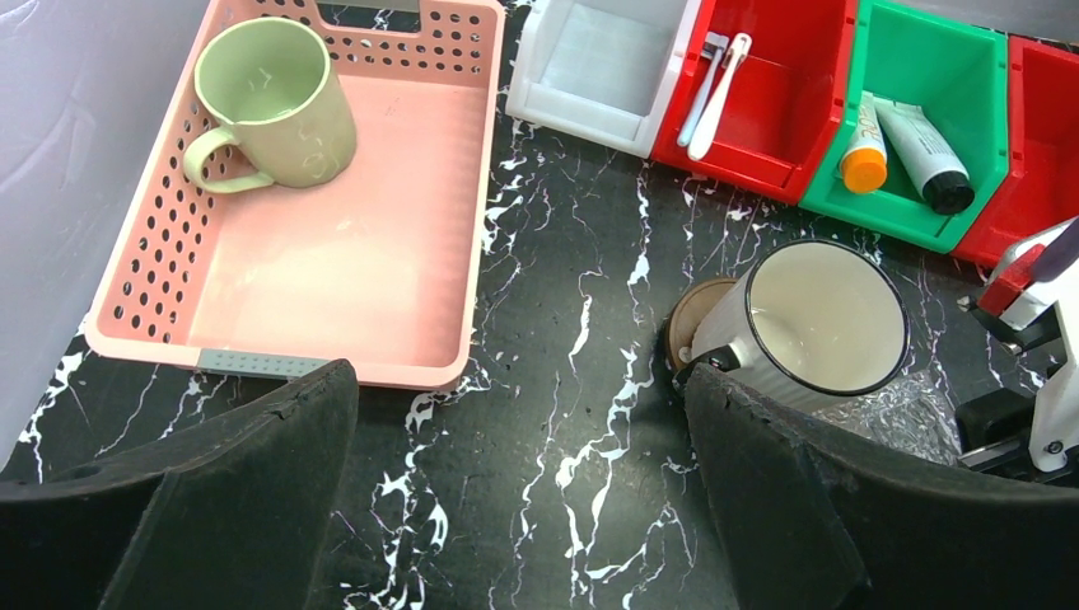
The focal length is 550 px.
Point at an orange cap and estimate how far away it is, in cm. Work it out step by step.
Pixel: (863, 165)
Edge pixels: (859, 149), (870, 192)
Span in the image = sqrt((870 - 859)**2 + (192 - 149)**2) = 44 px
Actual span ~ 3.2 cm
Distance from the camera = focal length * actual span / span in the image = 550 * 3.2 / 44 = 40.0 cm
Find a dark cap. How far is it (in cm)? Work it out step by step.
Pixel: (949, 191)
Edge pixels: (938, 174), (958, 213)
Span in the image = sqrt((958 - 938)**2 + (213 - 174)**2) = 44 px
Actual span ~ 3.2 cm
Distance from the camera = focal length * actual span / span in the image = 550 * 3.2 / 44 = 40.0 cm
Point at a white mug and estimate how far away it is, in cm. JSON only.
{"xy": [803, 333], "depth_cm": 33.0}
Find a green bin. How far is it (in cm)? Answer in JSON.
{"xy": [926, 60], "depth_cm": 45.9}
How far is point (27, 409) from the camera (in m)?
0.357
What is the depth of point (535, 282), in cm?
41.4
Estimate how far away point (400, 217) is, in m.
0.424
